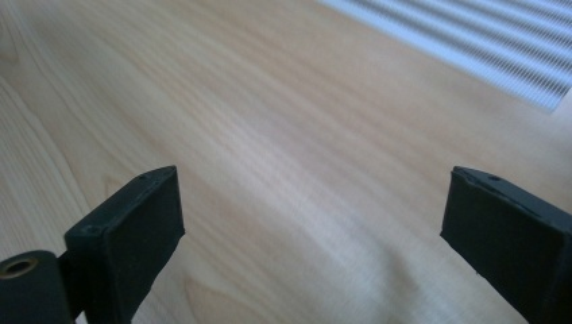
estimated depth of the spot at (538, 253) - 2.4 in
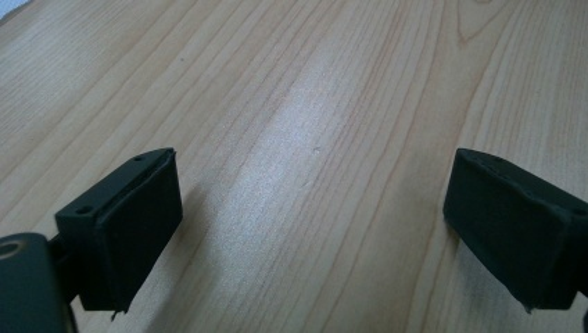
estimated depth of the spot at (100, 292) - 2.5 in
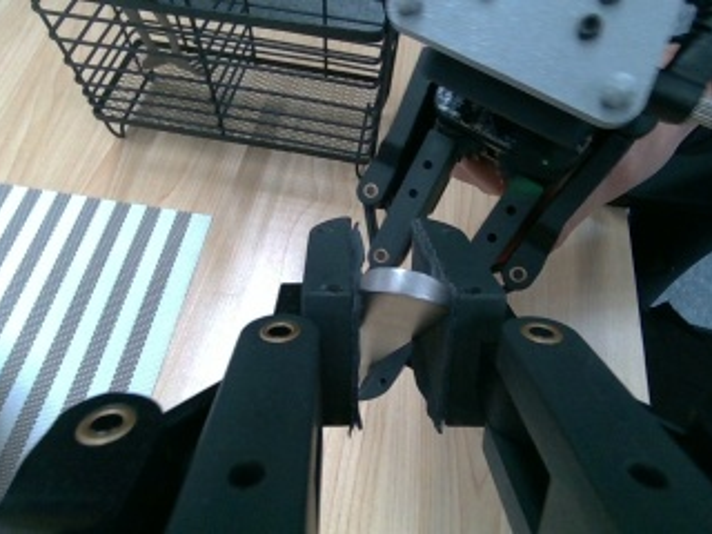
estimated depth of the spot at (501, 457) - 3.1 in
